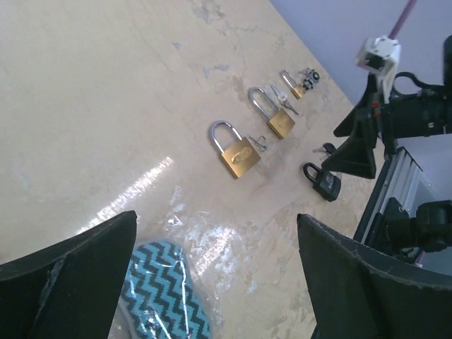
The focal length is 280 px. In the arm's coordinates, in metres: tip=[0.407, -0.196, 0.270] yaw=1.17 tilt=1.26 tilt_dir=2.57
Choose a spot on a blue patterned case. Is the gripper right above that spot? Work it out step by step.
Blue patterned case: at (162, 304)
Where the gripper would land: (141, 250)
Error right in the picture ≈ 0.030 m
Error up in the picture ≈ -0.057 m
Picture right, in the arm's axes = (cos(yaw), sin(yaw)) = (cos(1.17), sin(1.17)) = (0.390, 0.921)
Picture up, in the arm's axes = (-sin(yaw), cos(yaw)) = (-0.921, 0.390)
Move = error right × picture right + error up × picture up = 0.030 × (0.390, 0.921) + (-0.057) × (-0.921, 0.390) = (0.064, 0.005) m
New position = tip + move = (0.407, -0.196) + (0.064, 0.005) = (0.471, -0.191) m
Length of the move = √(0.064² + 0.005²) = 0.064 m
Lined up (within 0.02 m)? 0.064 ≥ 0.02, so no
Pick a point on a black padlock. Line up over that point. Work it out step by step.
Black padlock: at (327, 185)
Where the gripper would land: (141, 250)
Error right in the picture ≈ 0.353 m
Error up in the picture ≈ 0.143 m
Picture right, in the arm's axes = (cos(yaw), sin(yaw)) = (cos(1.17), sin(1.17)) = (0.390, 0.921)
Picture up, in the arm's axes = (-sin(yaw), cos(yaw)) = (-0.921, 0.390)
Move = error right × picture right + error up × picture up = 0.353 × (0.390, 0.921) + 0.143 × (-0.921, 0.390) = (0.006, 0.381) m
New position = tip + move = (0.407, -0.196) + (0.006, 0.381) = (0.413, 0.185) m
Length of the move = √(0.006² + 0.381²) = 0.381 m
Lined up to begin with (within 0.02 m)? 0.381 ≥ 0.02, so no
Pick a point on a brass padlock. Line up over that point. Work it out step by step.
Brass padlock: at (241, 155)
Where the gripper would land: (141, 250)
Error right in the picture ≈ 0.158 m
Error up in the picture ≈ 0.169 m
Picture right, in the arm's axes = (cos(yaw), sin(yaw)) = (cos(1.17), sin(1.17)) = (0.390, 0.921)
Picture up, in the arm's axes = (-sin(yaw), cos(yaw)) = (-0.921, 0.390)
Move = error right × picture right + error up × picture up = 0.158 × (0.390, 0.921) + 0.169 × (-0.921, 0.390) = (-0.094, 0.211) m
New position = tip + move = (0.407, -0.196) + (-0.094, 0.211) = (0.313, 0.015) m
Length of the move = √((-0.094)² + 0.211²) = 0.231 m
Lined up to begin with (within 0.02 m)? 0.231 ≥ 0.02, so no
